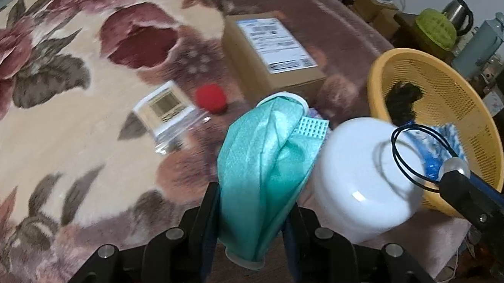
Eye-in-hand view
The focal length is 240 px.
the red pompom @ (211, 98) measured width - 46 millimetres
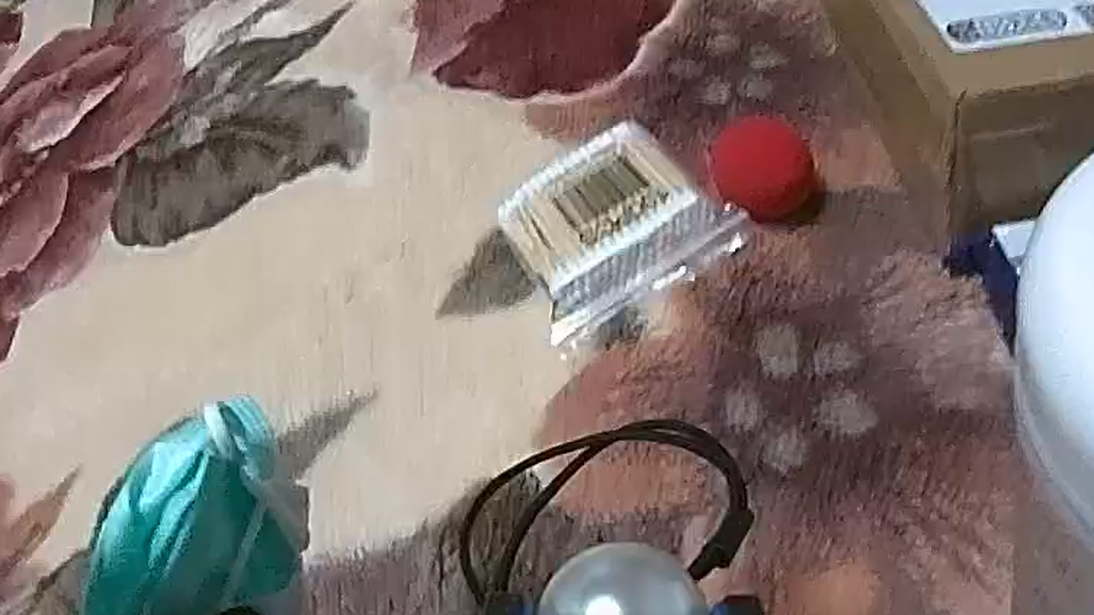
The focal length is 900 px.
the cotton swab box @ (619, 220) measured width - 70 millimetres
